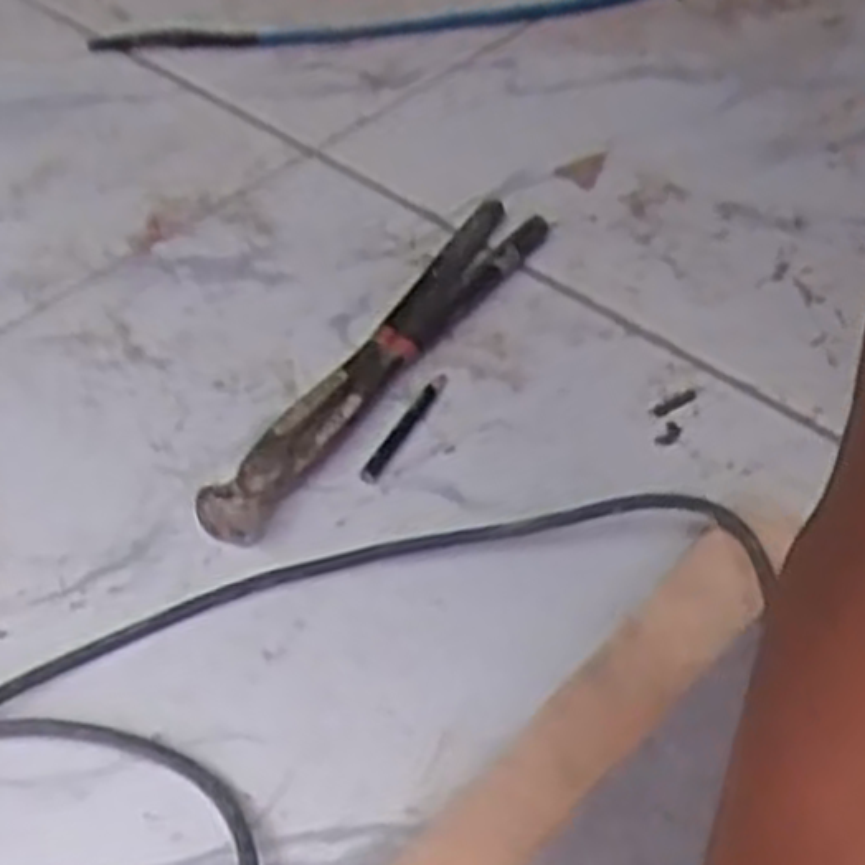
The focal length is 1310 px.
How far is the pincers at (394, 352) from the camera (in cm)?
63.9
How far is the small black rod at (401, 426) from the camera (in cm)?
60.6
